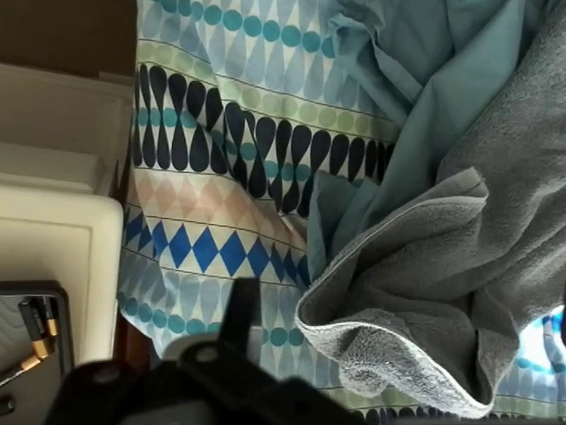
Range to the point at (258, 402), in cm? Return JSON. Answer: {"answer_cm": 9.2}
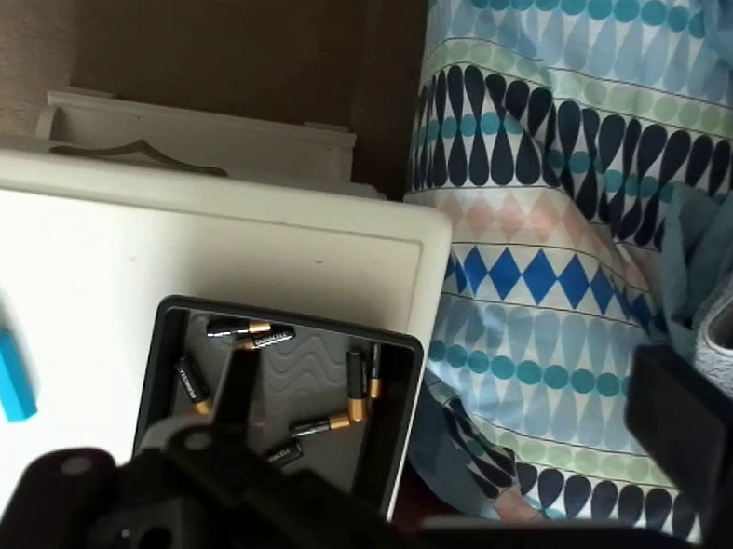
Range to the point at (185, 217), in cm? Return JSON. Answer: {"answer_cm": 44.7}
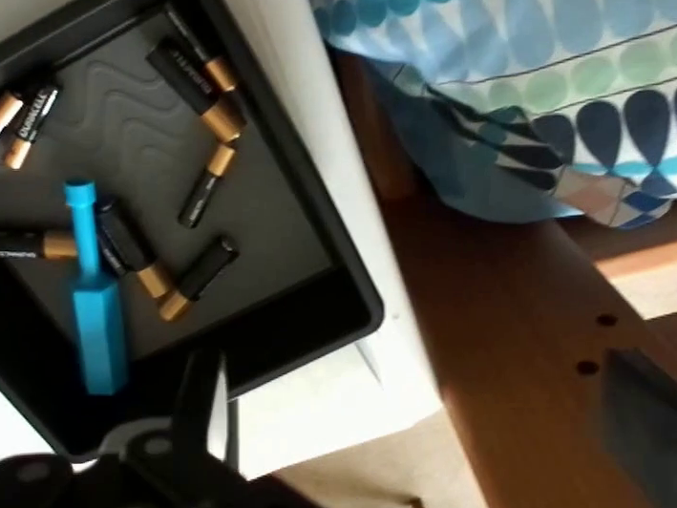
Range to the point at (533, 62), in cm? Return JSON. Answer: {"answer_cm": 32.4}
